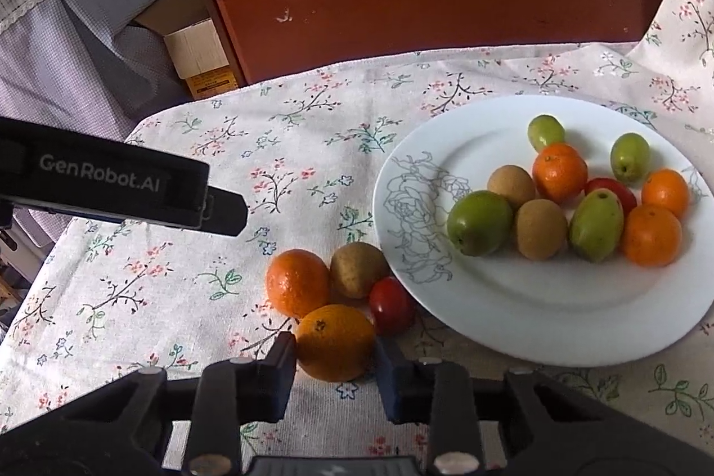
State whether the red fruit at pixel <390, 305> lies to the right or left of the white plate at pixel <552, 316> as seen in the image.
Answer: left
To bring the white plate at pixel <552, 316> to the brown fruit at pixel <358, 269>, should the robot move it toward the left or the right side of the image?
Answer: left
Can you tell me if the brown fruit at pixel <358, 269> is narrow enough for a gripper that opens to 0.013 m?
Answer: nope
